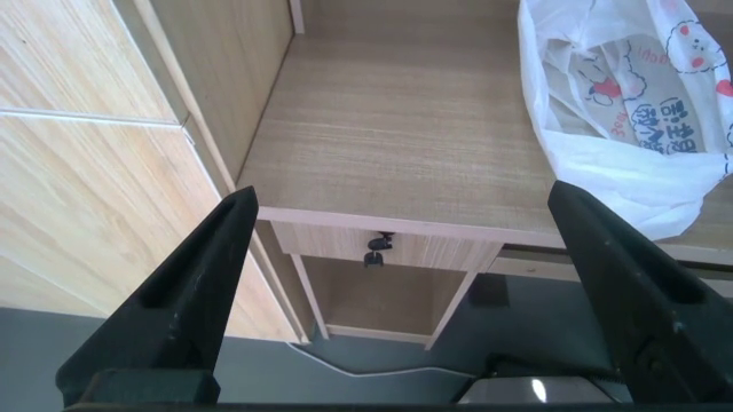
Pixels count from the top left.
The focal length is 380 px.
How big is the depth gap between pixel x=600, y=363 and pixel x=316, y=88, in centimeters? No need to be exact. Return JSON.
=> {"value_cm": 49}
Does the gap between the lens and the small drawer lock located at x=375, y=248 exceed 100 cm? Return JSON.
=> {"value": false}
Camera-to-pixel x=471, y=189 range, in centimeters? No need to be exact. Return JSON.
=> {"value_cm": 43}
